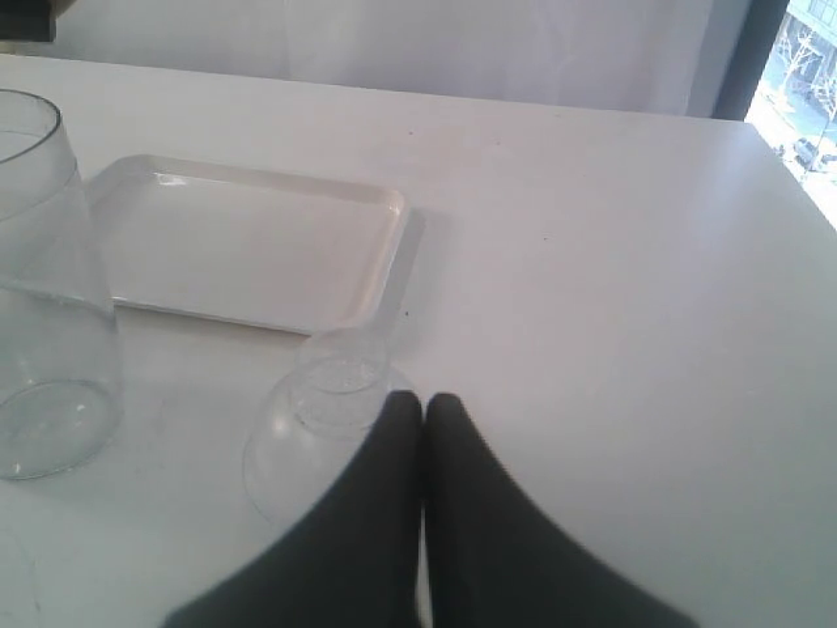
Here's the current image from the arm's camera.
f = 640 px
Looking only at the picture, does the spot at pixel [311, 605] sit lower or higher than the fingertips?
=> Lower
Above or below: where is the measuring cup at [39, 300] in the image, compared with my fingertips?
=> Above
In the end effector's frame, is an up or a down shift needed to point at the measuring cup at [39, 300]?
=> Down
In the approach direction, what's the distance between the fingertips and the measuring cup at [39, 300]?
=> About 14.4 cm
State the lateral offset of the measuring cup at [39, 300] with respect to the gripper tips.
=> 15.1 cm to the left
